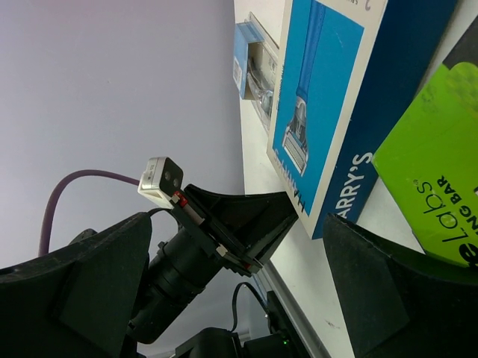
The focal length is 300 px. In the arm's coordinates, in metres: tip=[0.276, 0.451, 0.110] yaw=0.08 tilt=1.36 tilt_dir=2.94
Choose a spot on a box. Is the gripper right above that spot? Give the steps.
Box: at (355, 56)
Spot straight below the gripper: (324, 201)
Error right in the picture ≈ -0.027 m (measured in the arm's xy plane; from this camera angle, the point appears right of the landing spot)
Error up in the picture ≈ 0.069 m
Picture right, in the arm's axes = (cos(yaw), sin(yaw)) = (cos(0.08), sin(0.08)) = (0.997, 0.080)
Picture up, in the arm's axes = (-sin(yaw), cos(yaw)) = (-0.080, 0.997)
Move = error right × picture right + error up × picture up = -0.027 × (0.997, 0.080) + 0.069 × (-0.080, 0.997) = (-0.032, 0.067) m
Target = tip + move = (0.276, 0.451) + (-0.032, 0.067) = (0.244, 0.518) m
Distance to move = √((-0.032)² + 0.067²) = 0.074 m
Lined up (within 0.02 m)? 0.074 ≥ 0.02, so no
